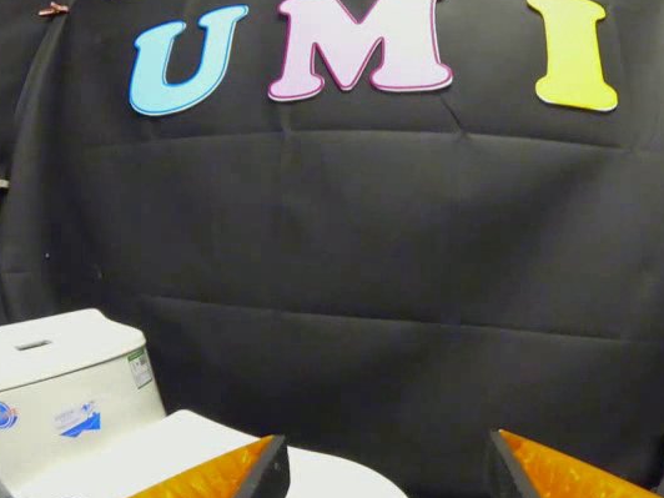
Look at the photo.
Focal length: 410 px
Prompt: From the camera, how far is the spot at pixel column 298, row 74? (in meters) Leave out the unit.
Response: 0.716

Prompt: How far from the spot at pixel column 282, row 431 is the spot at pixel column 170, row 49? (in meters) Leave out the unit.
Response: 1.014

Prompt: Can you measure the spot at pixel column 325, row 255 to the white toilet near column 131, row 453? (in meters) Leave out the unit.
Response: 0.477

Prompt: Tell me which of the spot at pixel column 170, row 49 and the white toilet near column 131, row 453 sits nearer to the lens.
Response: white toilet near column 131, row 453

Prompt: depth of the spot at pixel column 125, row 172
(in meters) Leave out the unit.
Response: 0.852

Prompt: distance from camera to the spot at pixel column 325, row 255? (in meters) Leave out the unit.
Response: 0.706

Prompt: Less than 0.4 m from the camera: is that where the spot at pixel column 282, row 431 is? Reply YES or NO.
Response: NO

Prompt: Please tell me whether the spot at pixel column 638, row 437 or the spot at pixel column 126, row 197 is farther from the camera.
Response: spot at pixel column 126, row 197

